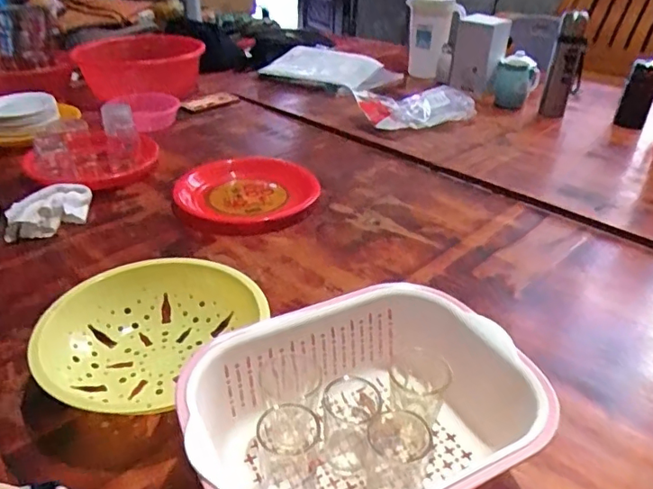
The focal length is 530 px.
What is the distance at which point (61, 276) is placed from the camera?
80.1 centimetres

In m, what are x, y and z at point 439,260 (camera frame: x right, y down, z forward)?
(0.178, 0.025, 0.838)

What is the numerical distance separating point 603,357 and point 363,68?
3.864ft

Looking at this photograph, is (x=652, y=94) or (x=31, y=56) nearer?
(x=652, y=94)

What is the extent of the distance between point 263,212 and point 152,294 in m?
0.300

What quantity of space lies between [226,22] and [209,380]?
227.4cm

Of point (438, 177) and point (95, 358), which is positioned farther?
point (438, 177)

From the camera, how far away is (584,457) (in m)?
0.540

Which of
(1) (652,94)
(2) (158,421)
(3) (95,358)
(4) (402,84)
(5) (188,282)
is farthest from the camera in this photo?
(4) (402,84)

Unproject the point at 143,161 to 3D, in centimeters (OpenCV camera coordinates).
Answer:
(-36.0, -16.3, 104.9)

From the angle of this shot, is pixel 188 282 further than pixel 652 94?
No

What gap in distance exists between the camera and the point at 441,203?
0.992 meters

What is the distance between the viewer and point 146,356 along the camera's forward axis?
65.3 cm

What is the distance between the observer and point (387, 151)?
121.1 cm

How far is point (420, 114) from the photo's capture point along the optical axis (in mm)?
1277

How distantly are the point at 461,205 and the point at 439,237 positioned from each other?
0.128m

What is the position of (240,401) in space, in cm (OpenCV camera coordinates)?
(-8.7, 15.9, 54.0)

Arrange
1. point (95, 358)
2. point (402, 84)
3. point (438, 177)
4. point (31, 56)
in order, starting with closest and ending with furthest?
1. point (95, 358)
2. point (438, 177)
3. point (31, 56)
4. point (402, 84)

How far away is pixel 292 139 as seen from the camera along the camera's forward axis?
50.45 inches

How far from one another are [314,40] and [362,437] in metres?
1.533

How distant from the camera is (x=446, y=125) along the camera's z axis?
1.329 metres

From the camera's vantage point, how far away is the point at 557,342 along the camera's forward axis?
69.6 cm

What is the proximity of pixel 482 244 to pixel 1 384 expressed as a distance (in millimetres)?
706
